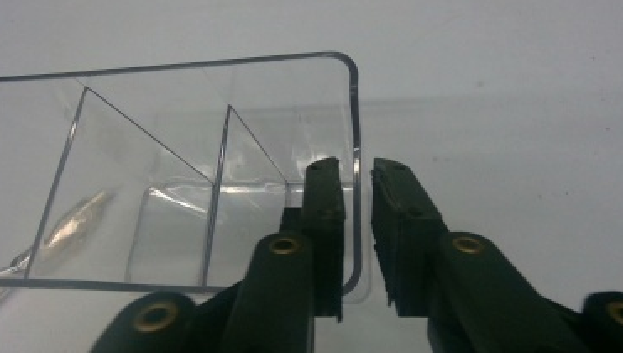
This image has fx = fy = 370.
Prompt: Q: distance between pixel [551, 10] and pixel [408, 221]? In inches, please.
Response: Close to 8.1 in.

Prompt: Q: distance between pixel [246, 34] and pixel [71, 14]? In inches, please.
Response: Close to 5.9 in.

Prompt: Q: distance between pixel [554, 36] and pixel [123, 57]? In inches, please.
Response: Close to 10.8 in.

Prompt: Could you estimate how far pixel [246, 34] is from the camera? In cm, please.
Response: The depth is 23.9 cm.

